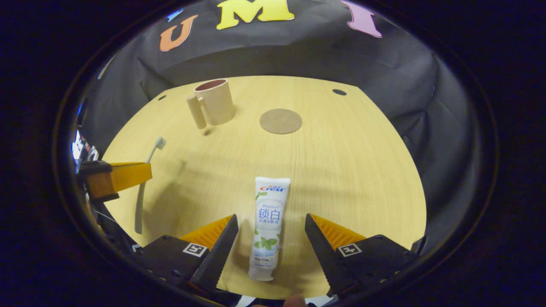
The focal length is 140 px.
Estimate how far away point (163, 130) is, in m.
0.278
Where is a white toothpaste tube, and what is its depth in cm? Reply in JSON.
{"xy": [271, 186], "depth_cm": 17.2}
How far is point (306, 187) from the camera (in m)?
0.183
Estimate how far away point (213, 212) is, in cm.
15.9
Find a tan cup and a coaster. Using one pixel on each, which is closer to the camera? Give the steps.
Tan cup: pixel (209, 103), depth: about 22.7 cm
Coaster: pixel (281, 122), depth: about 27.3 cm
Depths: 22.7 < 27.3
Closer: tan cup
